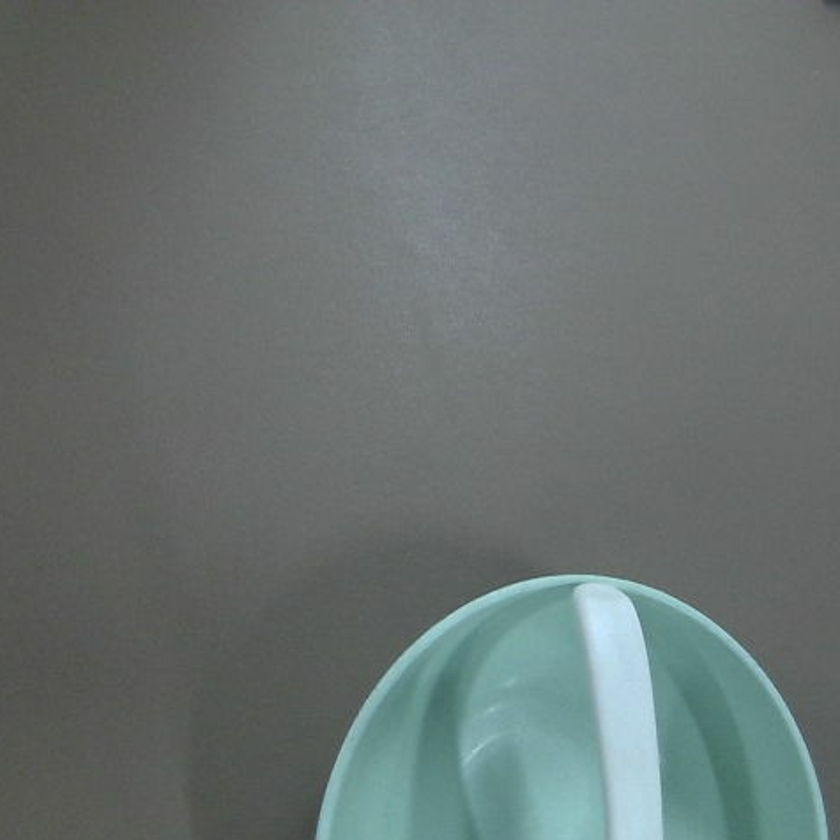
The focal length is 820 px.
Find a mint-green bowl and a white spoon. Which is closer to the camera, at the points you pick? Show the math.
Mint-green bowl: at (388, 743), depth ≈ 21.7 cm
White spoon: at (616, 725), depth ≈ 19.7 cm
Comparison: 19.7 < 21.7
Closer to the camera: white spoon
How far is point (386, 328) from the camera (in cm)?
29.0
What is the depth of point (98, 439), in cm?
25.0
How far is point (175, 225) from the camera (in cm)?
27.9
